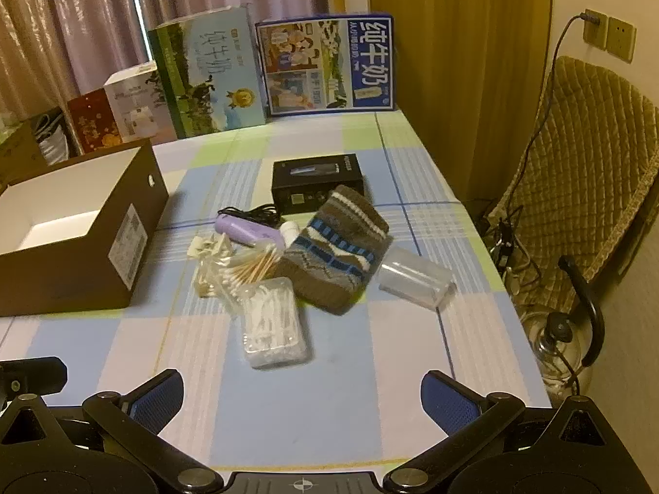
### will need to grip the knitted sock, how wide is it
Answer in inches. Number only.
3.6

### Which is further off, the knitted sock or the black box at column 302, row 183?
black box

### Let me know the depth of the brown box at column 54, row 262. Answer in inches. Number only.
14.0

